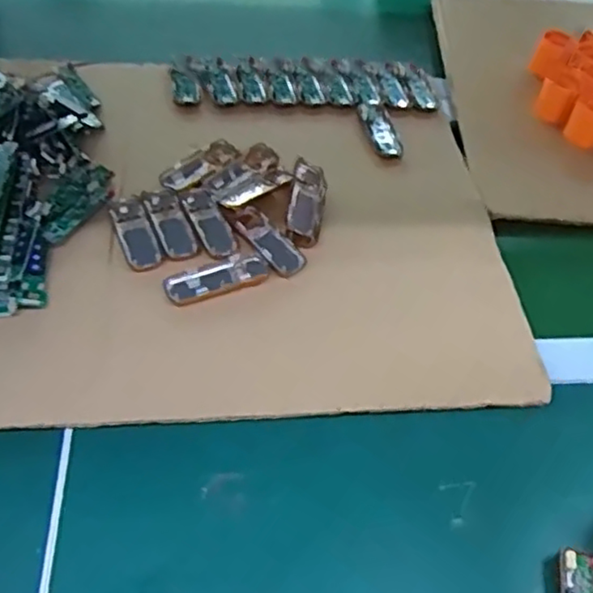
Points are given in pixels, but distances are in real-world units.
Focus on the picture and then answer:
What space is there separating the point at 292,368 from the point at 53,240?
0.735 ft

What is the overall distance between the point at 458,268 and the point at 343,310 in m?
0.12

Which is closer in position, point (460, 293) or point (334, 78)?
point (460, 293)

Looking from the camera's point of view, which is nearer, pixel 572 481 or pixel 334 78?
pixel 572 481

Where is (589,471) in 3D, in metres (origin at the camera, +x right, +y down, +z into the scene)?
(0.204, 0.123, 0.437)

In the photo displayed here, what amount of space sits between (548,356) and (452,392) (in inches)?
3.75

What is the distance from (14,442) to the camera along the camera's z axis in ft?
1.38

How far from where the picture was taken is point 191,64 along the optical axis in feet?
2.27

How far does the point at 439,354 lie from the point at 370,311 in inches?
2.46

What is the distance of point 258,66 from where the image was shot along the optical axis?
71.1 centimetres

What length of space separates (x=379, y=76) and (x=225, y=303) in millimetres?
354

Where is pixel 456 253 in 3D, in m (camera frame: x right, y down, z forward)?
(0.138, -0.036, 0.553)

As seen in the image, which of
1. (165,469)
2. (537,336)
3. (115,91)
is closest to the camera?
(165,469)

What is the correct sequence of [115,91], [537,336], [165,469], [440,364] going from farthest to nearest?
[115,91]
[537,336]
[440,364]
[165,469]

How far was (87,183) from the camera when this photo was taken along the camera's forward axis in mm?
574

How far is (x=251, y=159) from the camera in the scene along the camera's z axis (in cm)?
61.3

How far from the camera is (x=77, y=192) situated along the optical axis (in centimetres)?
56.6

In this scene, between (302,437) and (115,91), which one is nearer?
(302,437)

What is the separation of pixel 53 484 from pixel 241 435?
0.401 ft

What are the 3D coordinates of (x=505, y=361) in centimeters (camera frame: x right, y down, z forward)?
(16.0, 5.1, 48.5)

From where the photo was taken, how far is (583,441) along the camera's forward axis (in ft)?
1.48

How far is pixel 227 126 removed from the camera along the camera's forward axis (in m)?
0.66

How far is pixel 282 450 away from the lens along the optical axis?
1.427 feet
